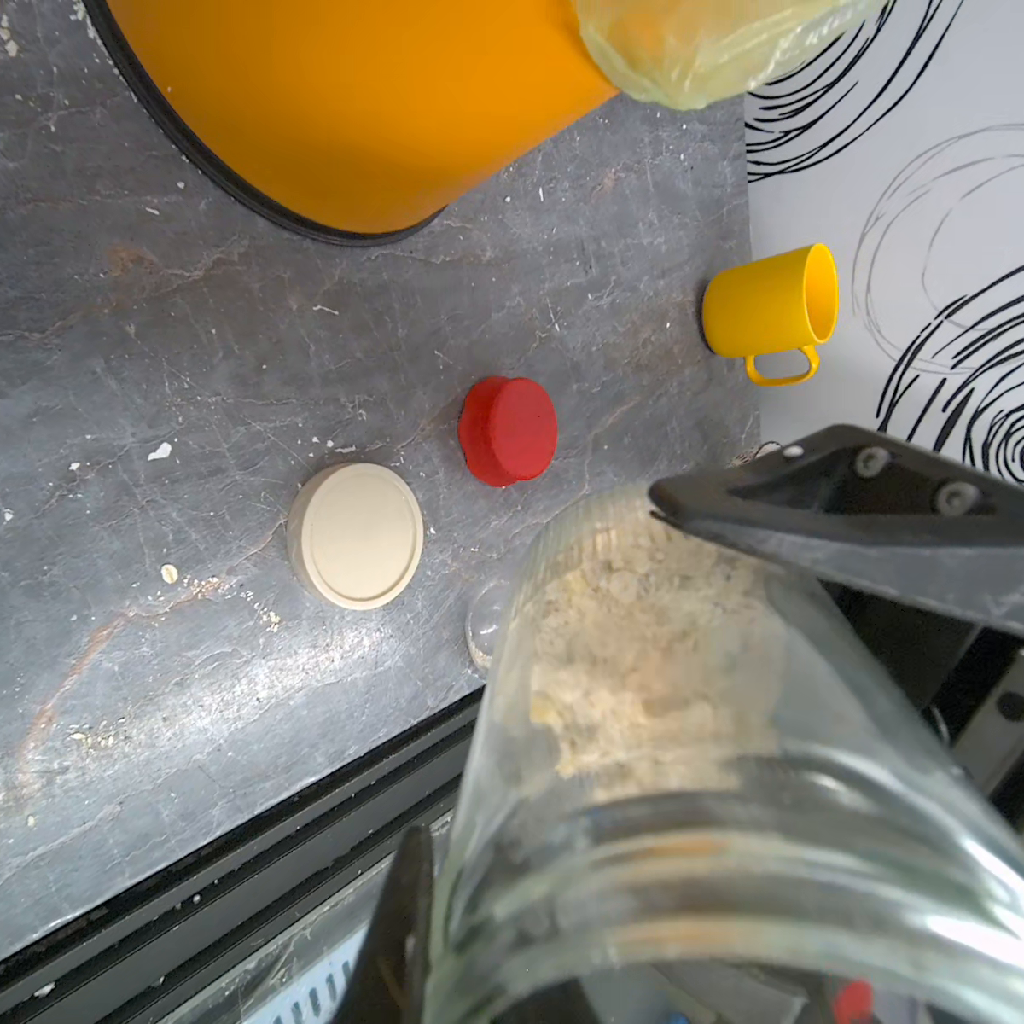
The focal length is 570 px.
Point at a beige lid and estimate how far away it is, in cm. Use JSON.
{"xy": [352, 520], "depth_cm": 32.0}
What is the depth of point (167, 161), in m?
0.271
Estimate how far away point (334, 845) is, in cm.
34.3
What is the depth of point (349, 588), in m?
0.321
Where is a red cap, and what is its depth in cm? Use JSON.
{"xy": [505, 424], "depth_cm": 37.5}
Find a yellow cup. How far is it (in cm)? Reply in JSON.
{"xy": [773, 300], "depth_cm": 51.2}
